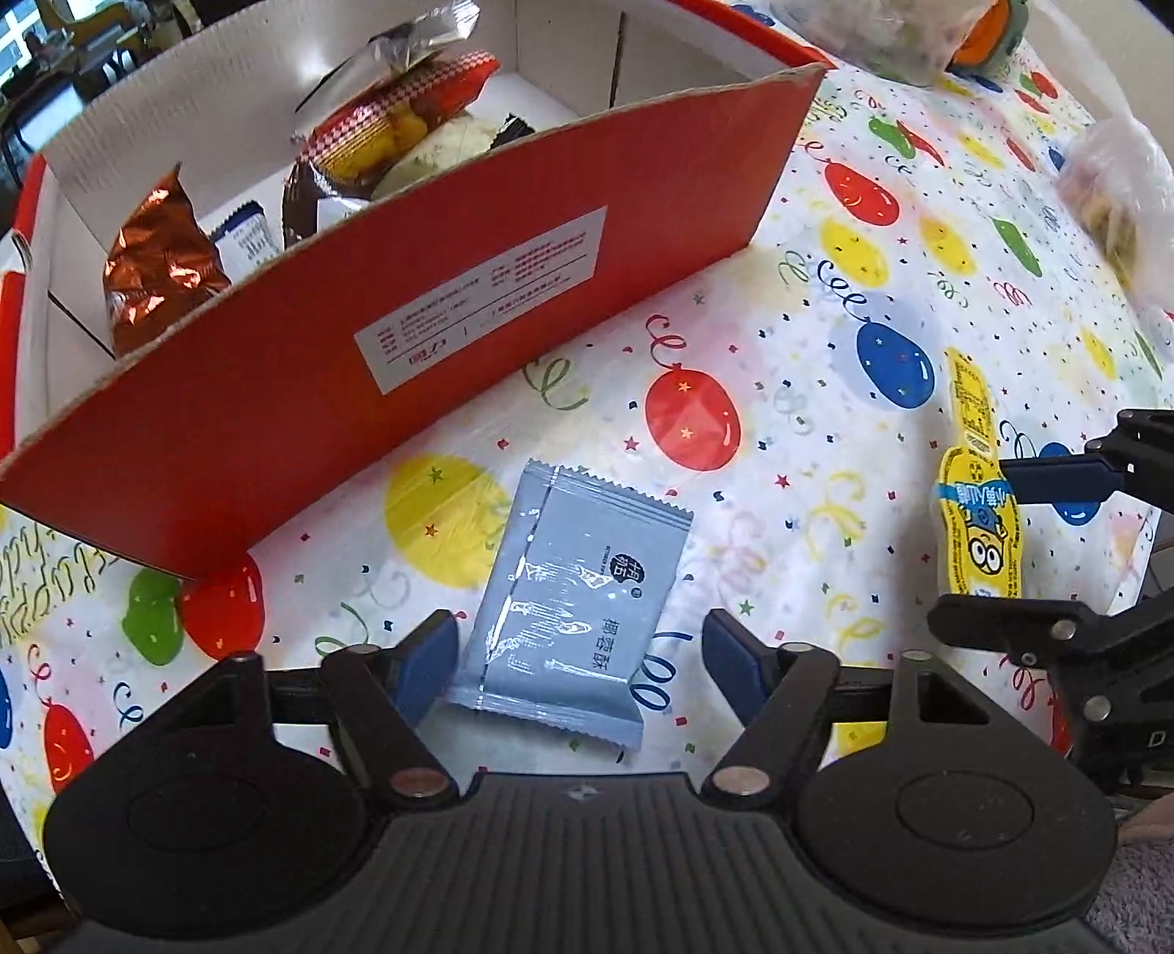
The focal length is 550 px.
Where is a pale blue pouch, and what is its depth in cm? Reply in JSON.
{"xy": [585, 568], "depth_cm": 16.9}
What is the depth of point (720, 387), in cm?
21.0
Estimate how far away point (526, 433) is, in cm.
19.8
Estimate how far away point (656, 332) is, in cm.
21.6
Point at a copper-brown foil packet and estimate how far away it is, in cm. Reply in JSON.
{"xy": [165, 269], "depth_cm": 15.2}
